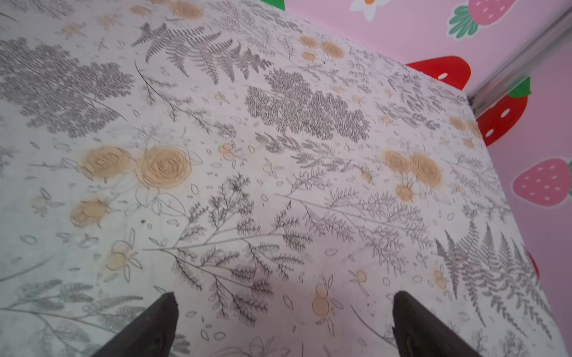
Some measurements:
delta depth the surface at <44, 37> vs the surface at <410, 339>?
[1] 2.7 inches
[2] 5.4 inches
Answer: [2] 5.4 inches
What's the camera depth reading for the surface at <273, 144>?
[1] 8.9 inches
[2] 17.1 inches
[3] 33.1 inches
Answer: [1] 8.9 inches
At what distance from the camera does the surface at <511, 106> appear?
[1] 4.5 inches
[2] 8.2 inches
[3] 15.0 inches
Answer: [3] 15.0 inches
